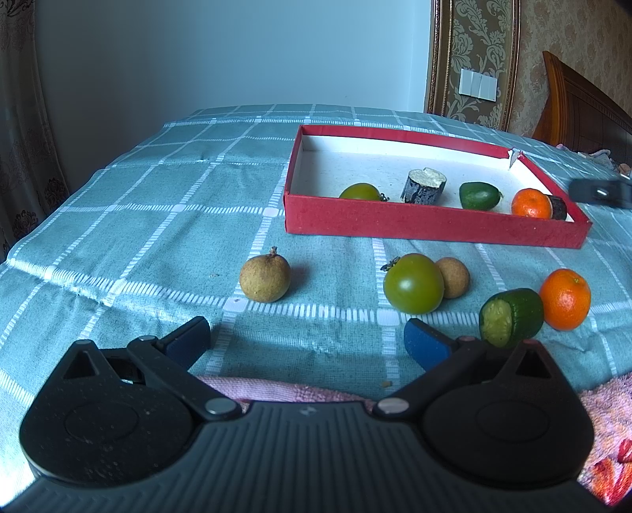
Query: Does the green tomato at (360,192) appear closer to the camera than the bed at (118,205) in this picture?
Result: yes
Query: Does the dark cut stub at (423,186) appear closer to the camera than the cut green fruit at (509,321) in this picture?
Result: no
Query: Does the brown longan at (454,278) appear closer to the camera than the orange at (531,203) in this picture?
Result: yes
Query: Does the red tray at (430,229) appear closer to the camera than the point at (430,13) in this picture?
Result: yes
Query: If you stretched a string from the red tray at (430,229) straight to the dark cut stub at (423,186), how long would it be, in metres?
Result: 0.04 m or so.
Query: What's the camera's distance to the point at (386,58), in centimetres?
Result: About 75 cm.
